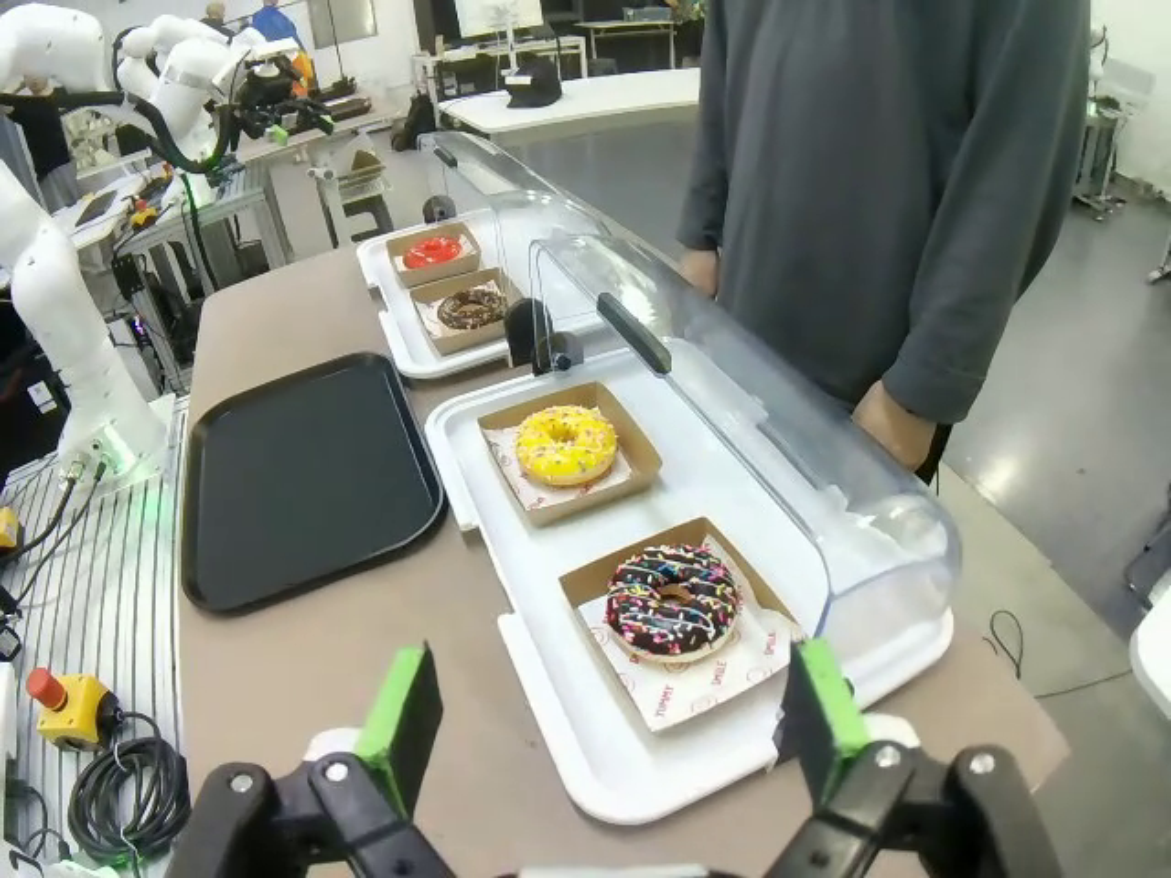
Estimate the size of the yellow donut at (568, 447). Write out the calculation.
True size ≈ 8.8 cm
Opposite edges: (516, 446), (615, 446)
Size in the image = 615 - 516 = 99 px
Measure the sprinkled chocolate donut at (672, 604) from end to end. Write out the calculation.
True size ≈ 9.1 cm
Opposite edges: (608, 603), (738, 603)
Size in the image = 738 - 608 = 130 px
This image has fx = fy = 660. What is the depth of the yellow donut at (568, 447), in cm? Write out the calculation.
Distance = focal length × true size / size in the image = 660 × 8.8 / 99 = 58.7 cm
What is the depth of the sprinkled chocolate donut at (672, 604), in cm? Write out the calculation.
Distance = focal length × true size / size in the image = 660 × 9.1 / 130 = 46.2 cm
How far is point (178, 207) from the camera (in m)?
2.035
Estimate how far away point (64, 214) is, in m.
2.495
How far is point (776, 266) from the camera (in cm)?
66.2
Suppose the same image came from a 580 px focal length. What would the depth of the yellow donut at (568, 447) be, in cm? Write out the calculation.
Distance = focal length × true size / size in the image = 580 × 8.8 / 99 = 51.6 cm
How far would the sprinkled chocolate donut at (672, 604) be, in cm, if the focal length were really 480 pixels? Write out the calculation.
Distance = focal length × true size / size in the image = 480 × 9.1 / 130 = 33.6 cm
